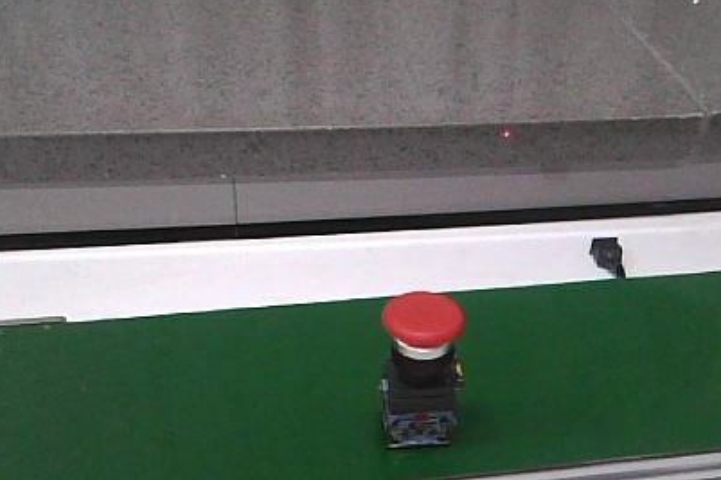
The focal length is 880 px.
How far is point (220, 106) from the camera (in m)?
0.659
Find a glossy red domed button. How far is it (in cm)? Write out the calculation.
Location: (427, 320)
Opposite edges: (383, 320), (464, 320)
Size in pixels = 464 - 383 = 81 px
Actual size ≈ 3.8 cm
Depth = focal length * actual size / size in pixels = 880 * 3.8 / 81 = 41.3 cm
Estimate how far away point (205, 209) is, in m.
0.683
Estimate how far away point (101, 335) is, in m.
0.498
